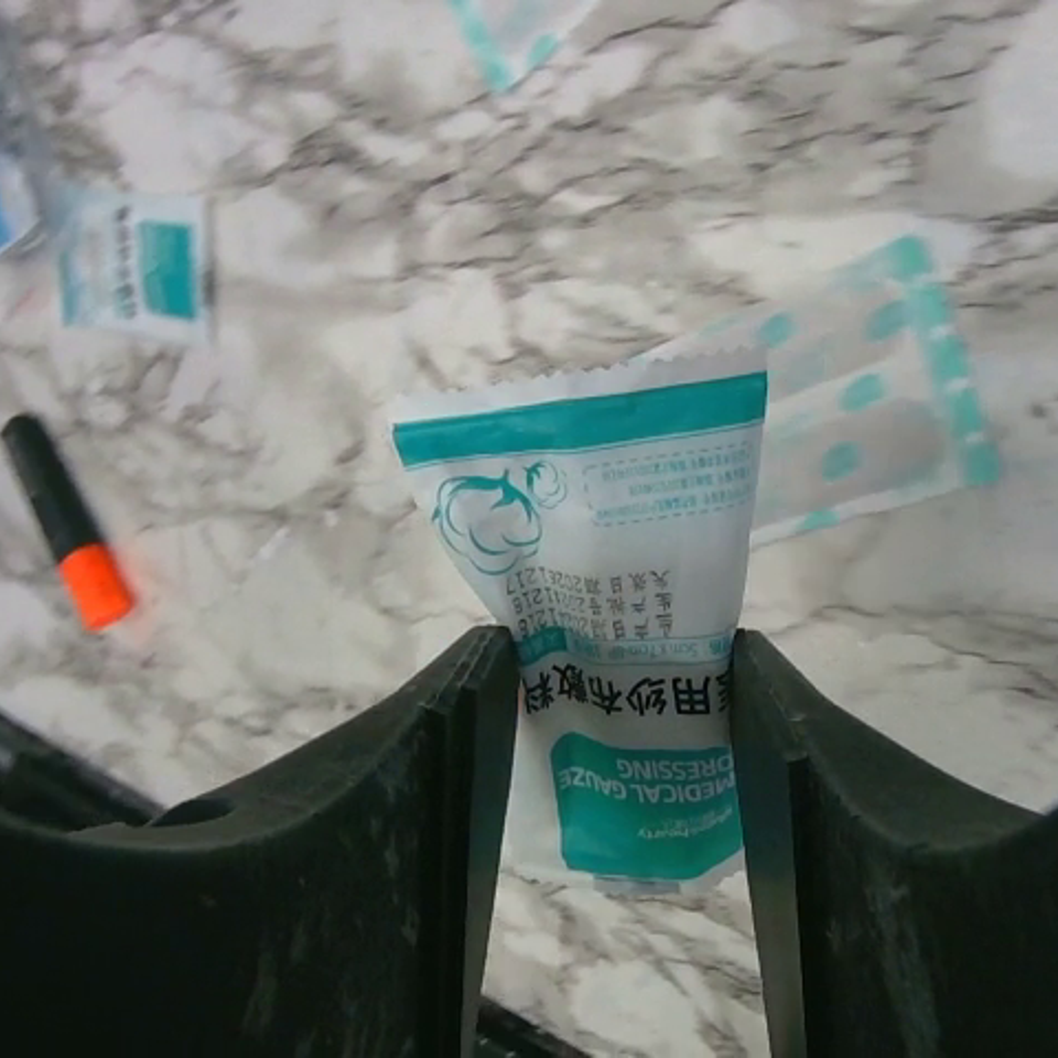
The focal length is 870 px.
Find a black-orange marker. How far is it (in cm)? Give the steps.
Location: (89, 571)
Opposite edges: (13, 420), (113, 619)
Apparent size = √((113 - 13)² + (619 - 420)²) = 223 px
Physical size ≈ 10.7 cm
Distance = focal length · physical size / apparent size = 870 · 10.7 / 223 = 41.7 cm
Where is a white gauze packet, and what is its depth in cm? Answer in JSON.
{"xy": [589, 497], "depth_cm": 12.9}
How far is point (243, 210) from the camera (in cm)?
31.8
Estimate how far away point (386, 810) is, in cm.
8.0
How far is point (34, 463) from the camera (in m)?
0.396
